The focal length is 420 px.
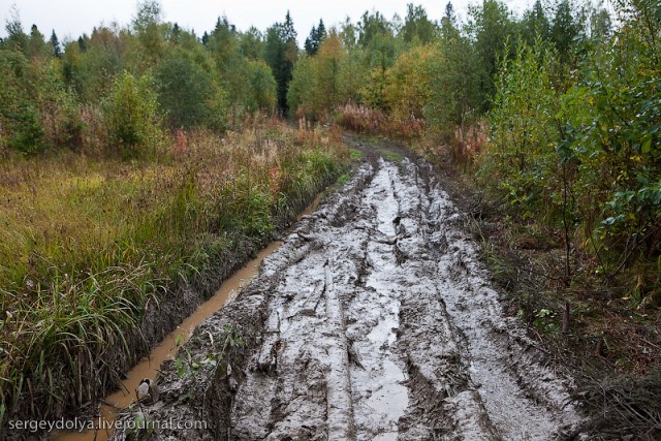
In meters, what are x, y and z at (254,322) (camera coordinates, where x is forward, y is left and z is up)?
(4.43, 0.79, -1.07)

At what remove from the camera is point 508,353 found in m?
3.83

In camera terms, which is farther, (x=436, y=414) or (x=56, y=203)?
(x=56, y=203)

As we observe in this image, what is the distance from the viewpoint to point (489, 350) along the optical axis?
399 cm

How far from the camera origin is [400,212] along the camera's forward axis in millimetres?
9078

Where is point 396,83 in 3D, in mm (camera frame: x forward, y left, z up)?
(22984, -3564, 7465)

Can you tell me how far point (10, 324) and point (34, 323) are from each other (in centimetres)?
16

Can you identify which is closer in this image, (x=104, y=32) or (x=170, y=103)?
(x=170, y=103)

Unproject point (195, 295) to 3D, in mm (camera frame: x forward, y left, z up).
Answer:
(5137, 1637, -916)

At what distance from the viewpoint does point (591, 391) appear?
2.89 metres

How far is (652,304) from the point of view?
12.6 feet

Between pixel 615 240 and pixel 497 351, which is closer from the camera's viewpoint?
pixel 497 351

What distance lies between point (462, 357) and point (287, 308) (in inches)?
78.9

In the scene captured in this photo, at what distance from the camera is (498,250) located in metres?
5.94

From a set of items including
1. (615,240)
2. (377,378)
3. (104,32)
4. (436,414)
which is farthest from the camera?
(104,32)

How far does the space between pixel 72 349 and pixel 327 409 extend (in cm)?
203

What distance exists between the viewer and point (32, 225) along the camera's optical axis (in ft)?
14.8

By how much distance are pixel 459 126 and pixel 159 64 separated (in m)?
11.2

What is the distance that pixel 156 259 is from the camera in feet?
15.6

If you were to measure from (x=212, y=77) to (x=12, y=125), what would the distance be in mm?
10286

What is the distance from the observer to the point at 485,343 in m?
4.10

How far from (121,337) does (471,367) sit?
10.2 feet

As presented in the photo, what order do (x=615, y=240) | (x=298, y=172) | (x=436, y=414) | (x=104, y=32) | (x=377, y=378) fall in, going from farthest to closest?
(x=104, y=32)
(x=298, y=172)
(x=615, y=240)
(x=377, y=378)
(x=436, y=414)
